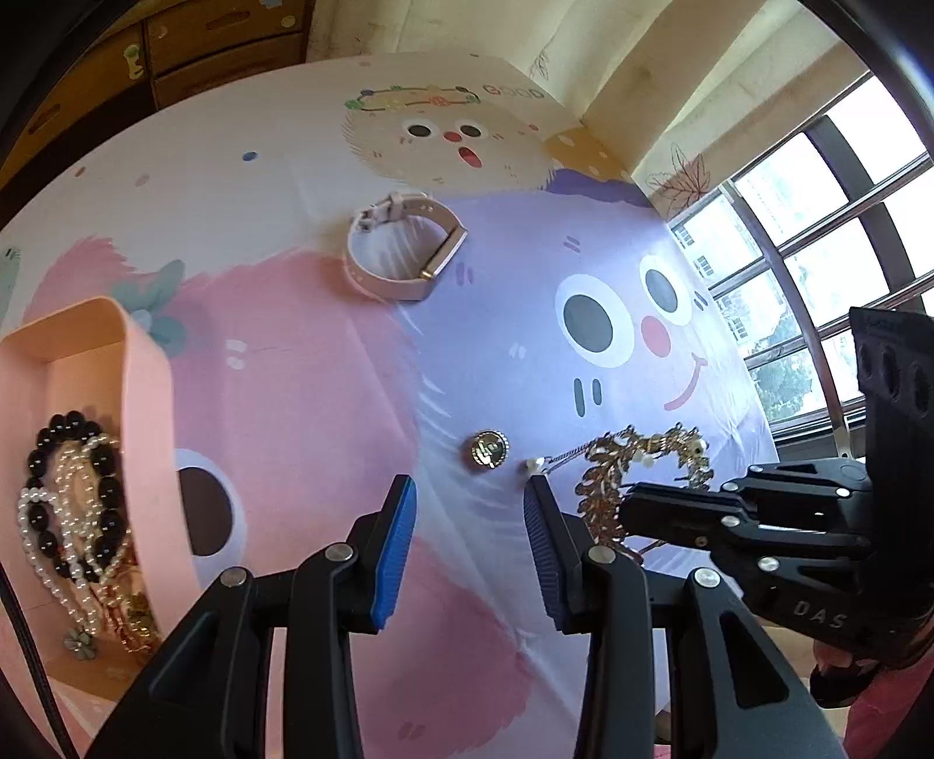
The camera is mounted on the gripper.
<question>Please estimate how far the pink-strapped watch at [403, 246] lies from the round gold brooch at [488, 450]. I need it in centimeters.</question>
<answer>Best guess: 12.2 centimeters.</answer>
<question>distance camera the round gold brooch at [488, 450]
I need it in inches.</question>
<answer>Looks like 7.0 inches.</answer>
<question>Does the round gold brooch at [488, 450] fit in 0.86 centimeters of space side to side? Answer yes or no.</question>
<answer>No</answer>
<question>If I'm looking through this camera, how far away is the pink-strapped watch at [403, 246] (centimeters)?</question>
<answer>19.0 centimeters from the camera.</answer>
